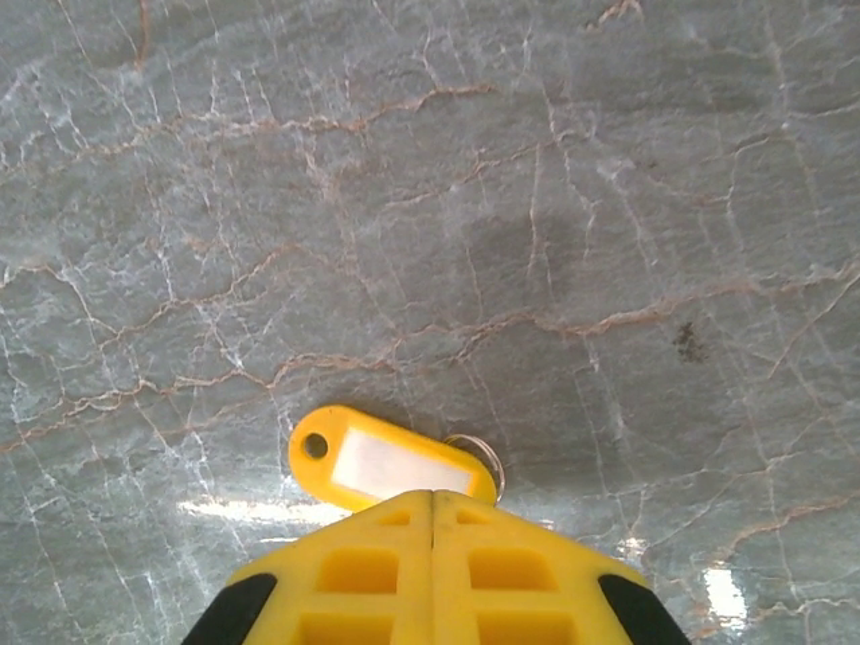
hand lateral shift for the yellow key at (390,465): left: 1 centimeter
